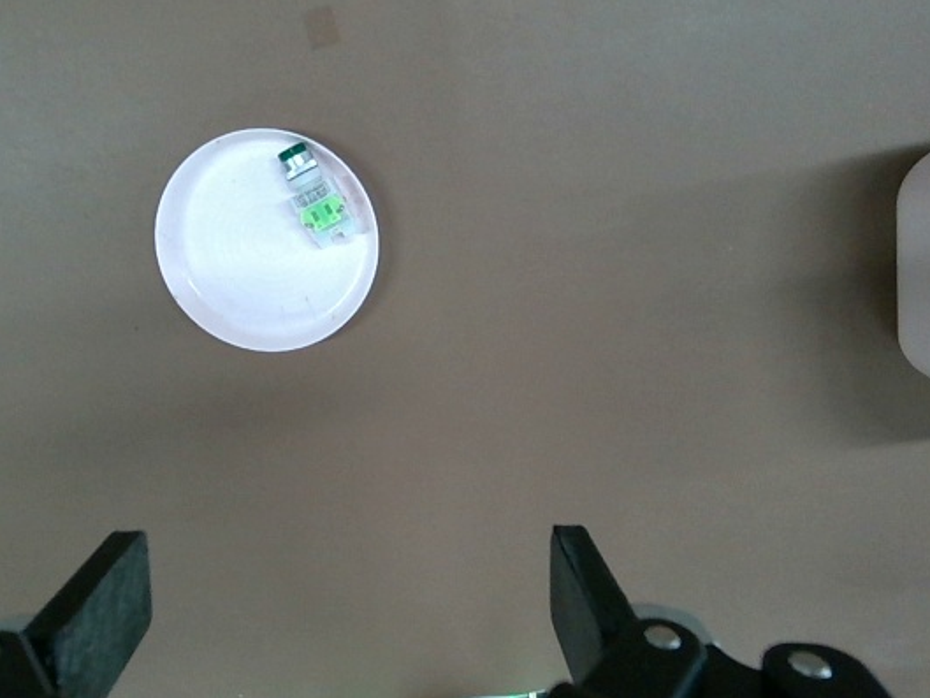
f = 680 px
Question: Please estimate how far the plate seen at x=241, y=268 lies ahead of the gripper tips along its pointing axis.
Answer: Measured along the approach axis, the fingertips are short of the plate seen at x=241, y=268 by 420 millimeters.

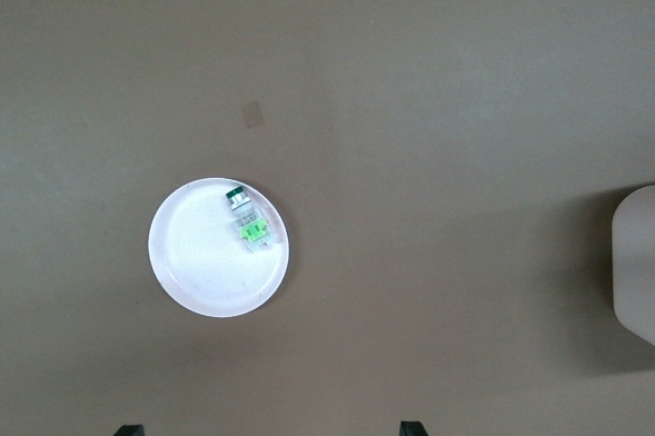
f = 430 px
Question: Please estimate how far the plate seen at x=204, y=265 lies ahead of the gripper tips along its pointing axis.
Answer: Measured along the approach axis, the fingertips are short of the plate seen at x=204, y=265 by 425 millimeters.

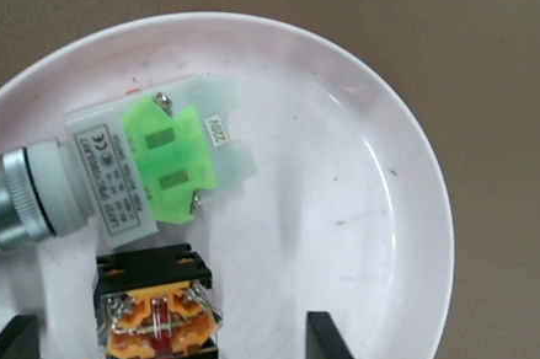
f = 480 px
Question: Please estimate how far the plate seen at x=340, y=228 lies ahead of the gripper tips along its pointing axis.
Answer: Measured along the approach axis, the fingertips are short of the plate seen at x=340, y=228 by 17 millimeters.

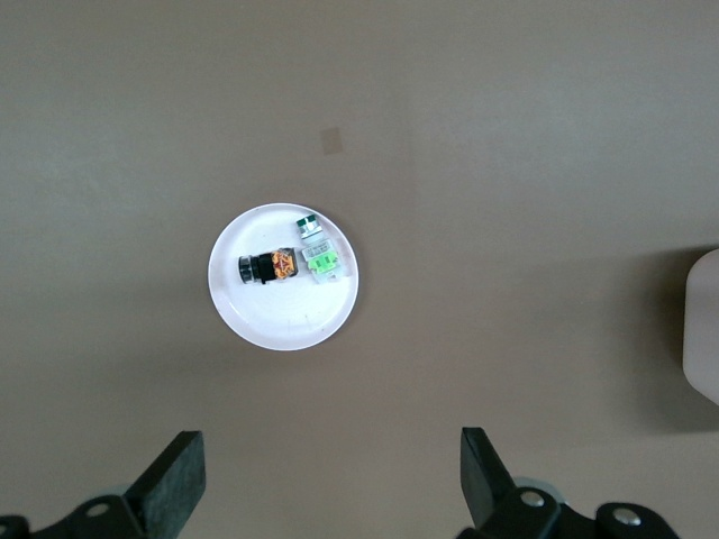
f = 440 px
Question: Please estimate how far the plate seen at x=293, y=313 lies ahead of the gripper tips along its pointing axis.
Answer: Measured along the approach axis, the fingertips are short of the plate seen at x=293, y=313 by 396 millimeters.

